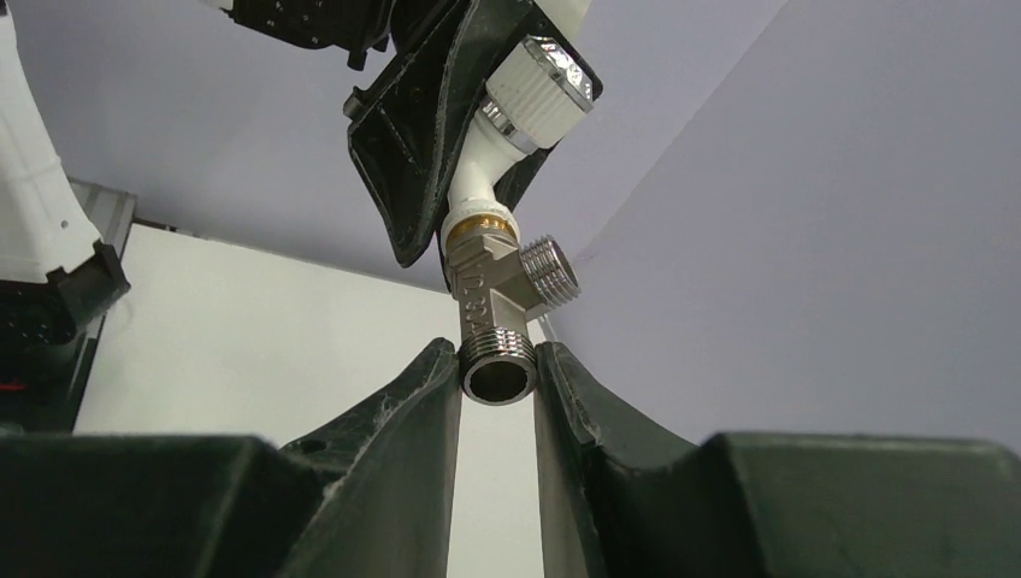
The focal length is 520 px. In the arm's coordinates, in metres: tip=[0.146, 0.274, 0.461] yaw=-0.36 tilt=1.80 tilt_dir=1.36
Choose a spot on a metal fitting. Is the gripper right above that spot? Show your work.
Metal fitting: at (512, 282)
Spot straight below the gripper: (497, 350)
Offset right in the picture ≈ -0.007 m, after correcting for the viewing angle (in raw pixels, the point is right of the landing spot)
Offset up in the picture ≈ 0.008 m
Picture right, in the arm's axes = (cos(yaw), sin(yaw)) = (cos(-0.36), sin(-0.36)) = (0.936, -0.352)
Picture up, in the arm's axes = (-sin(yaw), cos(yaw)) = (0.352, 0.936)
Move = offset right * picture right + offset up * picture up = -0.007 * (0.936, -0.352) + 0.008 * (0.352, 0.936) = (-0.004, 0.010) m
Goal = tip + move = (0.146, 0.274) + (-0.004, 0.010) = (0.142, 0.284) m
Length of the move = sqrt((-0.004)^2 + 0.010^2) = 0.011 m
Lined up (within 0.02 m)? 0.011 < 0.02, so yes
